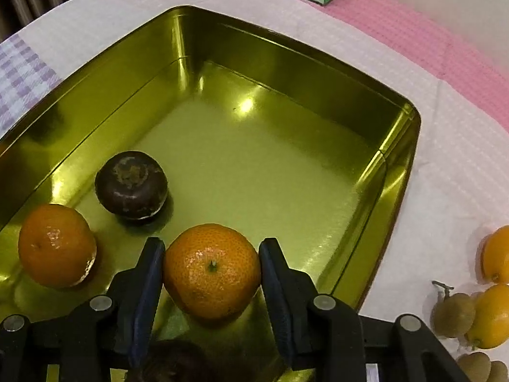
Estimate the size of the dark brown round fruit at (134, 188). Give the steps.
Physical size ≈ 3.7 cm
Endpoints: (103, 165), (161, 207)
Apparent size = √((161 − 103)² + (207 − 165)²) = 72 px
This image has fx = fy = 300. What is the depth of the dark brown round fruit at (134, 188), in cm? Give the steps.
Depth = focal length × physical size / apparent size = 300 × 3.7 / 72 = 15.4 cm
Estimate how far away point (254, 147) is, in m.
0.178
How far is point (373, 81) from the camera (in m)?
0.143
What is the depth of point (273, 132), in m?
0.183
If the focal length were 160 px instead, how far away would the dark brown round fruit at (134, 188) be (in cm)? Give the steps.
Depth = focal length × physical size / apparent size = 160 × 3.7 / 72 = 8.2 cm
